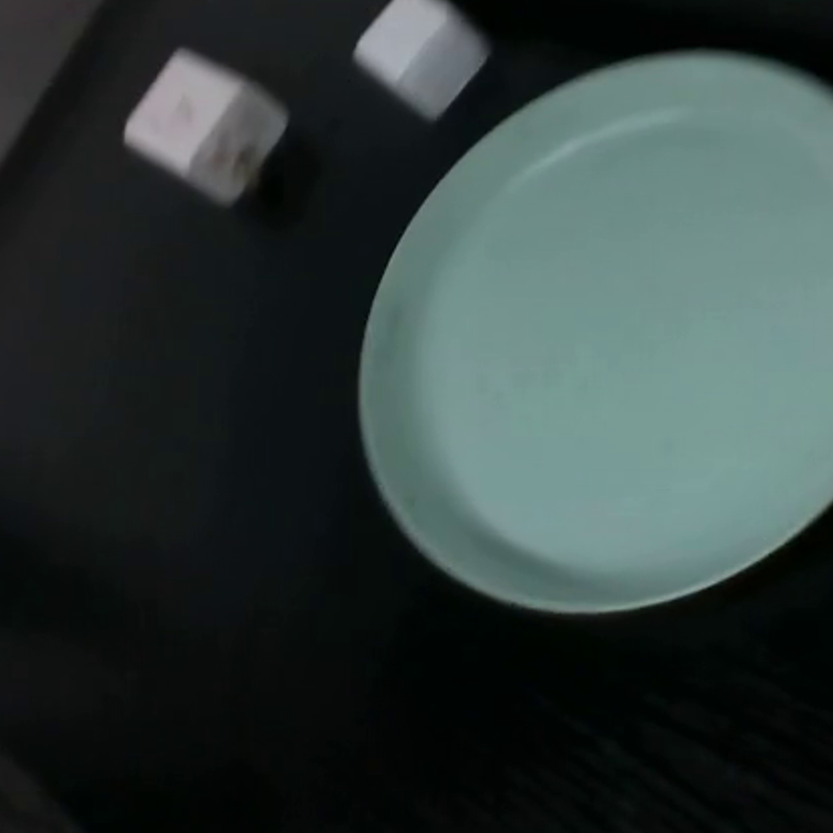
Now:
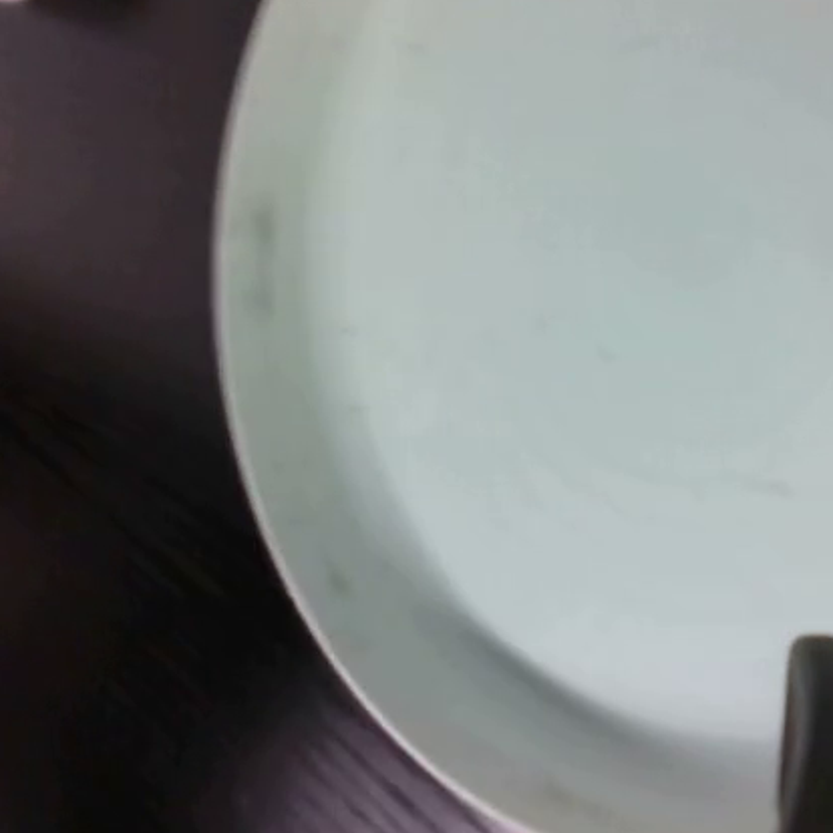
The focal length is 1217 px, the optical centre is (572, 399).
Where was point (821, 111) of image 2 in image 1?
[715, 268]
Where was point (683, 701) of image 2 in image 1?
[607, 570]
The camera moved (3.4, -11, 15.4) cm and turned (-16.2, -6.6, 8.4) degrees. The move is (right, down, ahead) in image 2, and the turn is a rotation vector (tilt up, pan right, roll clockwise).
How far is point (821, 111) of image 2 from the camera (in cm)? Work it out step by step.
Same point in image 1: (715, 268)
Lens distortion: small
Corrected for the turn = (715, 268) rotated by (16.2, 6.6, -8.4) degrees = (827, -140)
Parallax in y = -140 - 111 = -251 px
Pixels from centre = -140 - 399 = -539 px
Depth = (focal length * move down - pixels from centre * move ahead) / parallax = (1217 * (-11) - (-539) * 15.4) / (-251) = (-13387 - (-8300.6)) / (-251) = -5086.4 / (-251) = 20.3 cm
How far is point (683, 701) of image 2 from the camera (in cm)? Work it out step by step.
Same point in image 1: (607, 570)
Lens distortion: small
Corrected for the turn = (607, 570) rotated by (16.2, 6.6, -8.4) degrees = (748, 207)
Parallax in y = 207 - 701 = -494 px
Pixels from centre = 207 - 399 = -192 px
Depth = (focal length * move down - pixels from centre * move ahead) / parallax = (1217 * (-11) - (-192) * 15.4) / (-494) = (-13387 - (-2956.8)) / (-494) = -10430.2 / (-494) = 21.1 cm
